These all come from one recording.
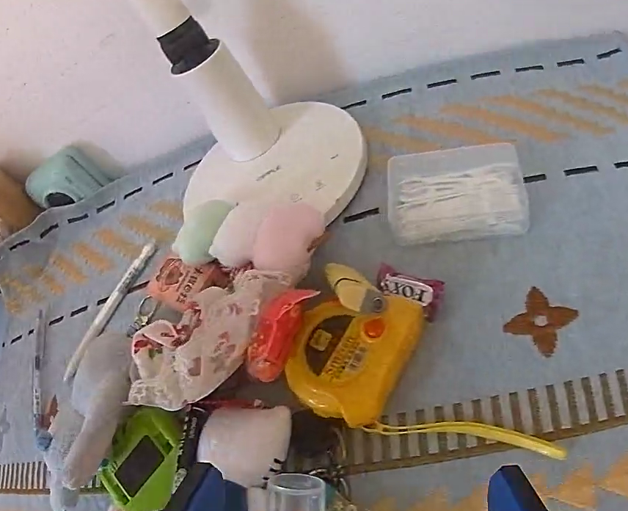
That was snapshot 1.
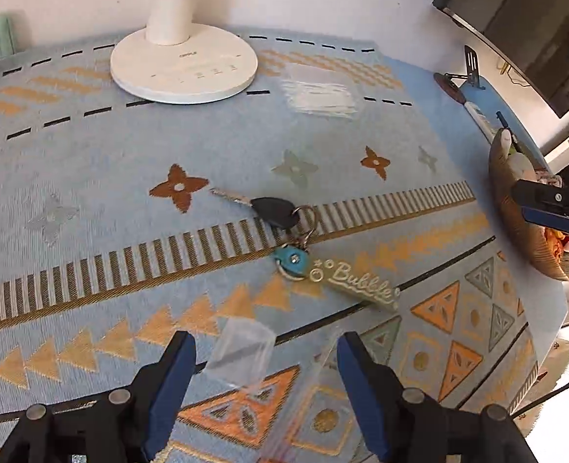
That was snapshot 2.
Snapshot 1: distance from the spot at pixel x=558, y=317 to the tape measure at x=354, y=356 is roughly 0.120 m
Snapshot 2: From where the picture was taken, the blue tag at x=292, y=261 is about 0.210 m away.
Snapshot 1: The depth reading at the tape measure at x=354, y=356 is 0.231 m.
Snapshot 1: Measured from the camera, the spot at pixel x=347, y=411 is 0.219 m away.
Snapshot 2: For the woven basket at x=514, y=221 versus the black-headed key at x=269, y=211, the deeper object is the woven basket.
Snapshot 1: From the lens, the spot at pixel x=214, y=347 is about 0.235 m away.
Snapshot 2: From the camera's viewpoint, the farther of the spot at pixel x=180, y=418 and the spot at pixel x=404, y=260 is the spot at pixel x=404, y=260.
